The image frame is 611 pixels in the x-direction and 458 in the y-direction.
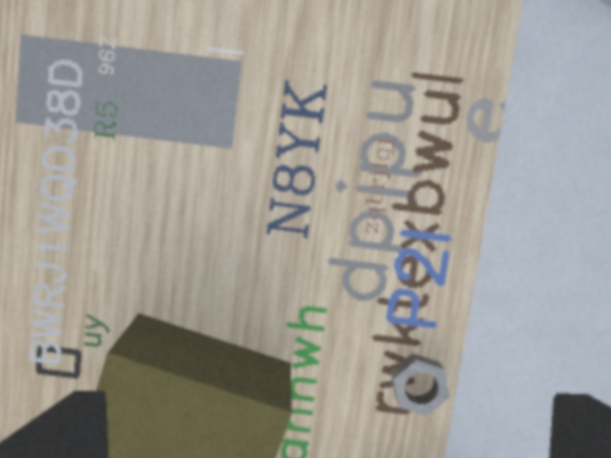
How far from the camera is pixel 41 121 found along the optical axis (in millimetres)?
238

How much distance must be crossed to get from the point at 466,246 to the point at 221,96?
3.51 inches

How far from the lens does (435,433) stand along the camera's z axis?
0.834 feet

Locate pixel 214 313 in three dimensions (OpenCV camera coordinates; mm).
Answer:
(-29, 27, 247)

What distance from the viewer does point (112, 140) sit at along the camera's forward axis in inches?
9.41

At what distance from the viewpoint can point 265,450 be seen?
0.21 meters

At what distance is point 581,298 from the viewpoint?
25.0 cm

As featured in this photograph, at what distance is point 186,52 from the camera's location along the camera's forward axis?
0.24 meters

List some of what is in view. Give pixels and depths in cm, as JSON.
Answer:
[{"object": "block", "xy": [194, 419], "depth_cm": 20.5}, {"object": "nut", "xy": [427, 398], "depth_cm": 24.7}]

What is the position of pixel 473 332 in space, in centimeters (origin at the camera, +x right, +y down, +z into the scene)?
(5.3, 3.3, 25.1)

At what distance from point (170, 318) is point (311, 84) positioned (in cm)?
8.6

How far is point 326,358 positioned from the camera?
250 mm

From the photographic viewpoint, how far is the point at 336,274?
0.808ft
